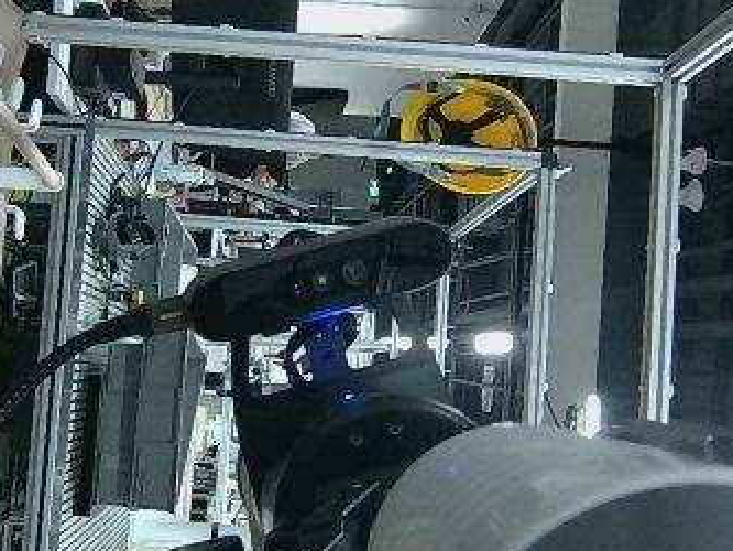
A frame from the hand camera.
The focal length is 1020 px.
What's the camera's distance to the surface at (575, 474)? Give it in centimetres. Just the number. 17.4
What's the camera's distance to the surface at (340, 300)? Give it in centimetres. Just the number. 32.1
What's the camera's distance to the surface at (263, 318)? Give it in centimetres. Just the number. 31.3
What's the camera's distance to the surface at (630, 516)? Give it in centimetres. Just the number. 19.3
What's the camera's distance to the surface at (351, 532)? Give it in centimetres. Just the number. 24.0
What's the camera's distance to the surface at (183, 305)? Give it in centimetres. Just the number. 31.8
